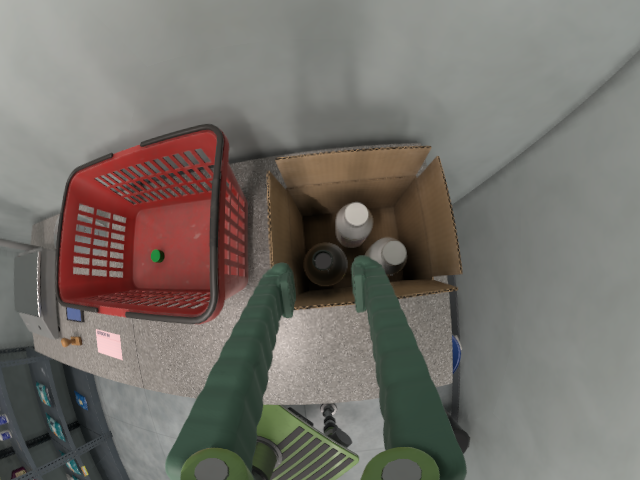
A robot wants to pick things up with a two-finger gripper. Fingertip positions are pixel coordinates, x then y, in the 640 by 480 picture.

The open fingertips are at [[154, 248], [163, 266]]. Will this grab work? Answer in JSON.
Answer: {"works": true}

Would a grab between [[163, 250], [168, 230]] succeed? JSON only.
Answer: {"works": false, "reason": "finger_hits_object"}

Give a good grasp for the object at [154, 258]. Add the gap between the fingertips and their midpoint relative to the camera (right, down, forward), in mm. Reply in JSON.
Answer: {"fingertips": [[158, 266], [161, 245]], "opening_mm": 52, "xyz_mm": [-402, 41, 555]}

